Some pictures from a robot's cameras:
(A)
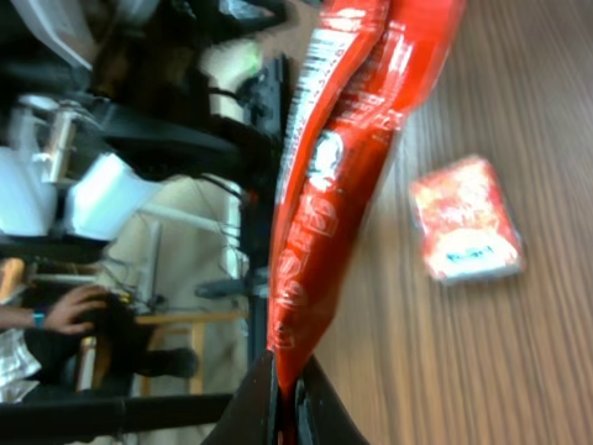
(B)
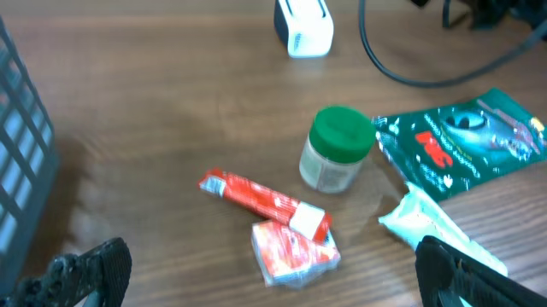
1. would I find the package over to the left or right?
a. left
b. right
b
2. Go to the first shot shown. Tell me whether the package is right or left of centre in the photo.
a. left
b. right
b
